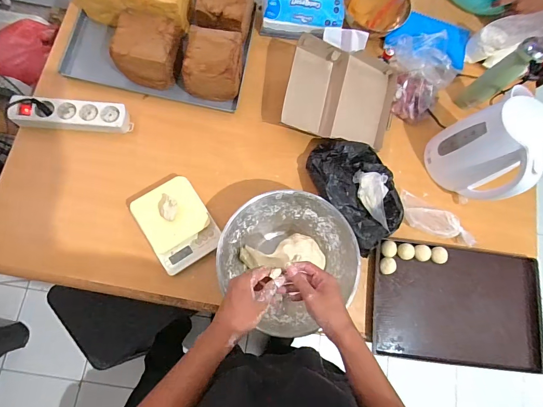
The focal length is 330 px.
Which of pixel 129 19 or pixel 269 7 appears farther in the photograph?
pixel 269 7

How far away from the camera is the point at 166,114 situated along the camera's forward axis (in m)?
0.736

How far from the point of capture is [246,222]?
0.663 meters

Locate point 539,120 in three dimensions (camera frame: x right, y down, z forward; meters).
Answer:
(0.478, -0.148, 0.593)

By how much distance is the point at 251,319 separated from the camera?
48.3 centimetres

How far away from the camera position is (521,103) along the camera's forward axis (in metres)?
0.600

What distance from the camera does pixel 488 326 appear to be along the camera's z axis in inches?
28.17

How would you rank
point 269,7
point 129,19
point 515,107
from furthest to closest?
point 269,7 → point 129,19 → point 515,107

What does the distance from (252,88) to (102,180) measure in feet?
1.290

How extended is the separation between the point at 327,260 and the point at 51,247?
1.862 ft

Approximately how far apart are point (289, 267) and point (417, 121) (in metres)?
0.501

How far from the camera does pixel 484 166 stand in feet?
2.161

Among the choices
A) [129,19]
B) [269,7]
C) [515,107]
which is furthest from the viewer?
[269,7]

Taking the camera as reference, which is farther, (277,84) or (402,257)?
(277,84)

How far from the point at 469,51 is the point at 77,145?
3.130ft

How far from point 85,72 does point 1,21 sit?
1.017m

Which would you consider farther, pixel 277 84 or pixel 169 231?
pixel 277 84

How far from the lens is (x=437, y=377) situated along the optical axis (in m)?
1.393

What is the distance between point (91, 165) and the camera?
2.290ft

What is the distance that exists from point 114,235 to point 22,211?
0.189 metres

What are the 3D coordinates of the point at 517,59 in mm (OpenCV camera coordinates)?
(476, -278, 641)

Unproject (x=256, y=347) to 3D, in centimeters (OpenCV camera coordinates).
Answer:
(-5.9, 57.5, 130.9)

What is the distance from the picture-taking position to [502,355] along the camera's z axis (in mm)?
703
